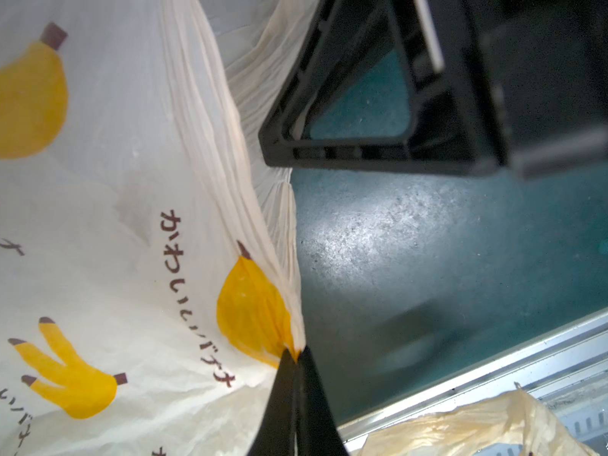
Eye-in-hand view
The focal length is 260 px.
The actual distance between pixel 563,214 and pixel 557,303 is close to 2.8 inches.
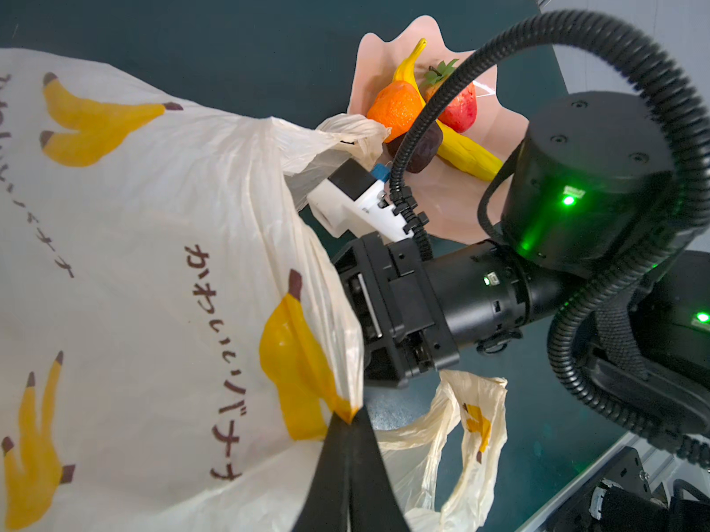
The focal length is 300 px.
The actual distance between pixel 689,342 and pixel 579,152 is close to 3.7 inches.
